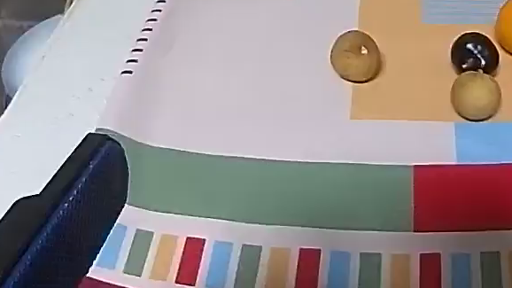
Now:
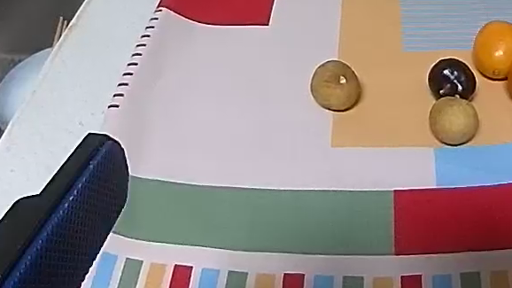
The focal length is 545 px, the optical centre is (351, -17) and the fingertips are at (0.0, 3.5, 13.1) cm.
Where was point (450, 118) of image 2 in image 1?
[472, 92]
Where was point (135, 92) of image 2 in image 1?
[149, 60]
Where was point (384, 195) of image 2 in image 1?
[403, 170]
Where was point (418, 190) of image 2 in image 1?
[438, 165]
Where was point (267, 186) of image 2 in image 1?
[284, 158]
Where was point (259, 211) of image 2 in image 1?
[274, 183]
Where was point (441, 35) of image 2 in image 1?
[463, 8]
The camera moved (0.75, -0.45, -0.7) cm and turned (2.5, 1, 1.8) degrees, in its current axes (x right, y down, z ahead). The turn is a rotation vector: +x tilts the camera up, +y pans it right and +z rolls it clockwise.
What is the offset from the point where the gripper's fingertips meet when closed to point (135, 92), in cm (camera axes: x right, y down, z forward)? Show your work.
In image 1: (149, 60)
Lens distortion: too large to triangulate
Depth by eye ≈ 30.8 cm
Right of the camera ≈ -13.1 cm
Down from the camera ≈ 6.6 cm
Offset = (right, down, depth) - fingertips = (-13.1, 6.6, 30.8) - (0.0, 3.5, 13.1) = (-13.1, 3.1, 17.7) cm
Between the fingers? no
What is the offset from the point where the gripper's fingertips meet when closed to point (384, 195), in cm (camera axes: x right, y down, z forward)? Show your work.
In image 1: (403, 170)
Lens distortion: too large to triangulate
Depth by eye ≈ 26.0 cm
Right of the camera ≈ 1.6 cm
Down from the camera ≈ 10.7 cm
Offset = (right, down, depth) - fingertips = (1.6, 10.7, 26.0) - (0.0, 3.5, 13.1) = (1.6, 7.2, 12.9) cm
Between the fingers? no
